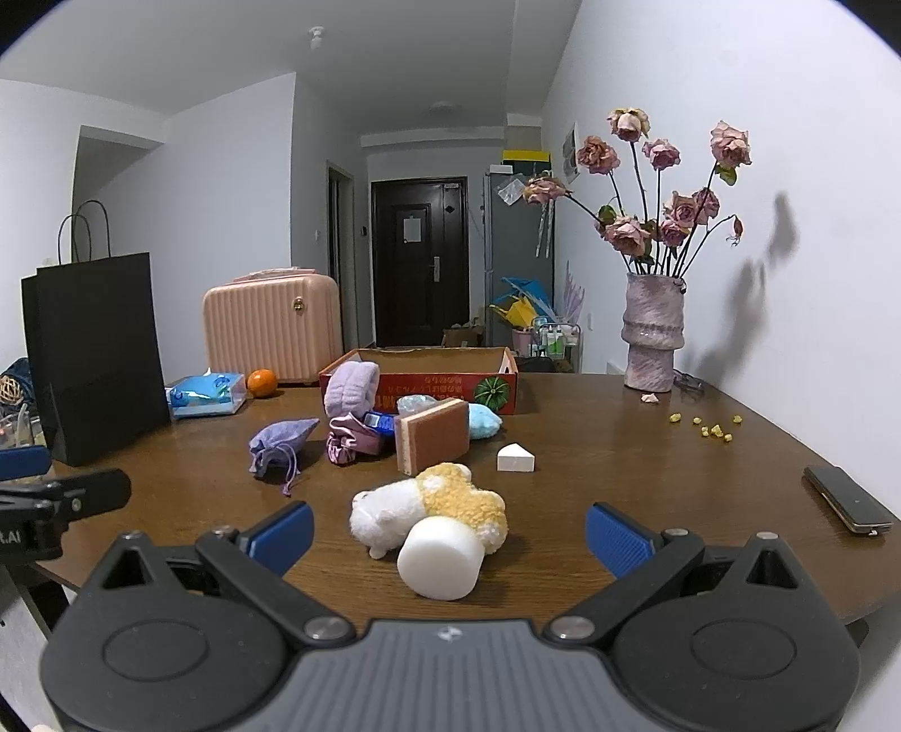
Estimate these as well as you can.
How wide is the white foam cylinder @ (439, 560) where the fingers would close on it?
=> 5.7 centimeters
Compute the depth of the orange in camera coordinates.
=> 78.5 centimeters
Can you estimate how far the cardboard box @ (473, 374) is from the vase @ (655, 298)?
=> 40.0 centimeters
